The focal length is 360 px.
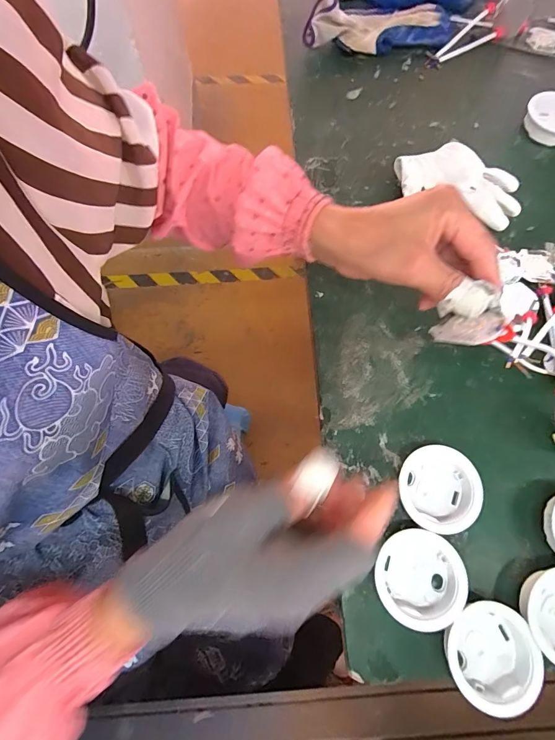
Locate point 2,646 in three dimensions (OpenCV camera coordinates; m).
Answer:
(-0.147, 0.148, 0.193)

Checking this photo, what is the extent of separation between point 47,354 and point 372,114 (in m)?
0.508

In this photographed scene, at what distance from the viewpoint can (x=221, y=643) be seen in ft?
1.560

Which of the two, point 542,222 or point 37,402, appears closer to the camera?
point 37,402

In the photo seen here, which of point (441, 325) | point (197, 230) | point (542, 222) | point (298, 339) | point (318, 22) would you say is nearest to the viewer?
point (441, 325)

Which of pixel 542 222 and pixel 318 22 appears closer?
pixel 542 222

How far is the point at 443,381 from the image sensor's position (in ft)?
1.221

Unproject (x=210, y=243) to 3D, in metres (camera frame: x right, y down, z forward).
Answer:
(-0.068, -0.129, 0.367)

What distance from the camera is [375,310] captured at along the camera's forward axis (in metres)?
0.395

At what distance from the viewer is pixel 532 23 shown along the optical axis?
1.731 feet

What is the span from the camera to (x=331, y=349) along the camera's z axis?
382 mm

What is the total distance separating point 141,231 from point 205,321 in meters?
0.919

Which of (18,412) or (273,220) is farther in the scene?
(273,220)

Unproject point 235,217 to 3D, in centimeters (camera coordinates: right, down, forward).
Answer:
(-3.4, -12.3, 29.3)

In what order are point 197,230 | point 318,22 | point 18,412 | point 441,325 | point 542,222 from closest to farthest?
1. point 18,412
2. point 441,325
3. point 197,230
4. point 542,222
5. point 318,22

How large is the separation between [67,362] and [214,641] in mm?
457

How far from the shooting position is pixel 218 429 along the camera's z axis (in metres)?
0.464

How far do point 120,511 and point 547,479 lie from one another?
40.1 centimetres

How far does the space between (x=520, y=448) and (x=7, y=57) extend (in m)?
0.449

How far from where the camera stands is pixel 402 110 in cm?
48.6

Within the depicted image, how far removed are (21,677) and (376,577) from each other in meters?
0.249

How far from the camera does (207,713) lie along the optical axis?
341 mm

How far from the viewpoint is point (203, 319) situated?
47.92 inches
